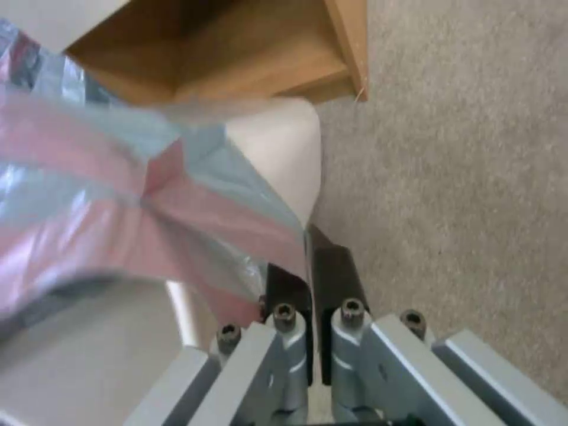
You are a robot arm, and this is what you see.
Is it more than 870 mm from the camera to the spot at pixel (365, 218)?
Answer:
No
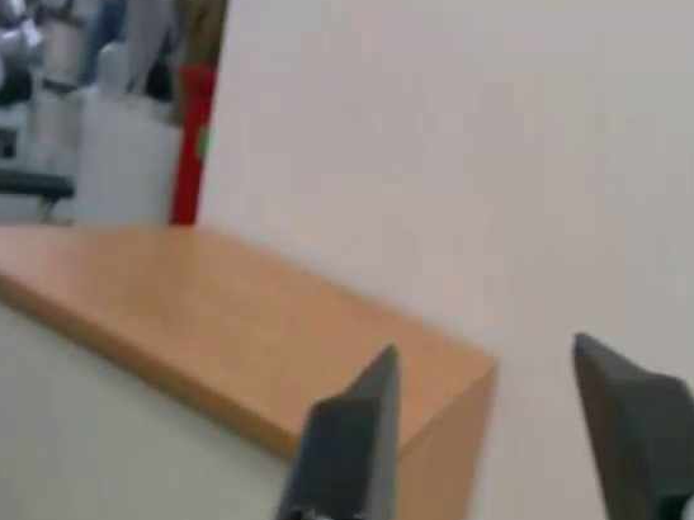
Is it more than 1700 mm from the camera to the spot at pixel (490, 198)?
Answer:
No
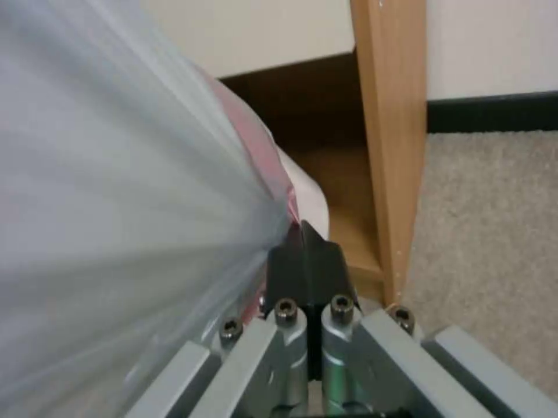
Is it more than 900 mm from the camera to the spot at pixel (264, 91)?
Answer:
No
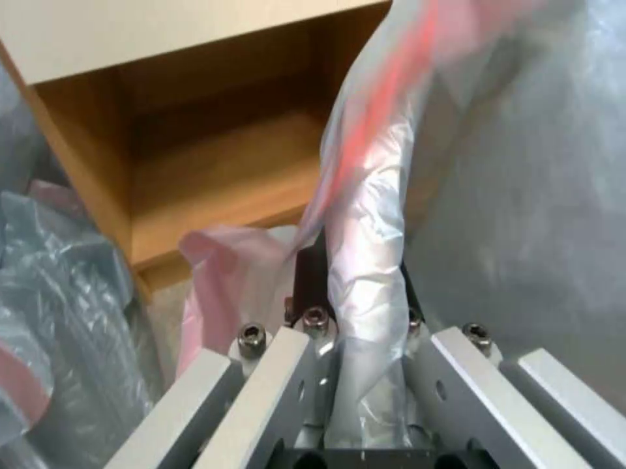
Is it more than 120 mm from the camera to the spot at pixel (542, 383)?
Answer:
No
